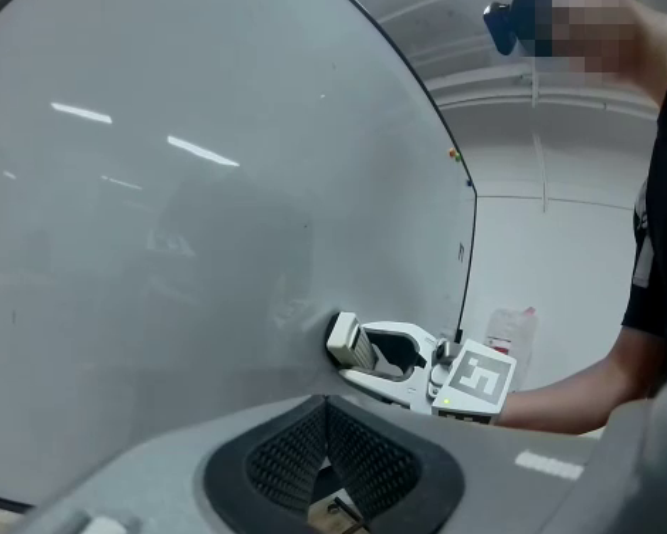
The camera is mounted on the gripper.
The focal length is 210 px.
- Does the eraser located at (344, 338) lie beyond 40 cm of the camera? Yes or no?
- No.
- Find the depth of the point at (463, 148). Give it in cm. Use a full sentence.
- The camera sees the point at (463, 148) at a depth of 160.8 cm.
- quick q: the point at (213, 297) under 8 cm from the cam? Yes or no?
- No.
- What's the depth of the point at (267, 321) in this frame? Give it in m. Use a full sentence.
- From the viewpoint of this photo, the point at (267, 321) is 0.212 m away.
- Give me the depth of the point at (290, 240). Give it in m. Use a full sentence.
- In camera coordinates, the point at (290, 240) has a depth of 0.230 m.
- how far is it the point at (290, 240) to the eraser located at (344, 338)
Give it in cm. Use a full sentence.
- The distance from the point at (290, 240) to the eraser located at (344, 338) is 12.7 cm.
